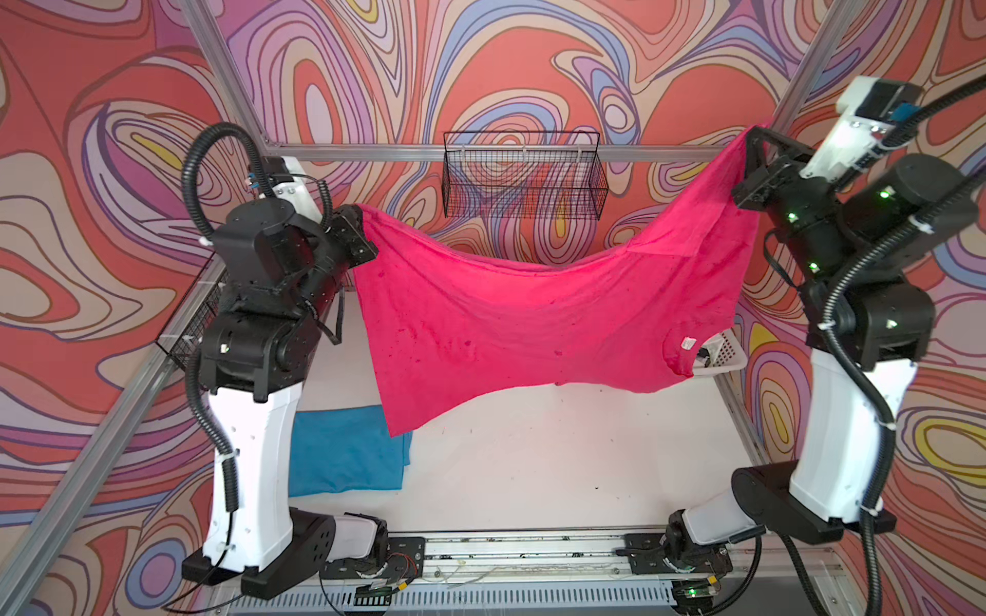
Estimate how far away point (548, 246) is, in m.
1.18
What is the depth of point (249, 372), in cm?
33.3
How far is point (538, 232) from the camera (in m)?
1.14
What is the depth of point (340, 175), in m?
0.99
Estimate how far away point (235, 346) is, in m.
0.33
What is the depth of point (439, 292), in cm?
64.5
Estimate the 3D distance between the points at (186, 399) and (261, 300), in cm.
10.5
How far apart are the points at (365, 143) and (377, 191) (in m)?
0.13
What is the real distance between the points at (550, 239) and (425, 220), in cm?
37.9
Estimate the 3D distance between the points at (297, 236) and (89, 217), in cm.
42.4
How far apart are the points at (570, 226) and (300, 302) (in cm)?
90.1
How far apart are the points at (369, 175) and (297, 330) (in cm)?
77.1
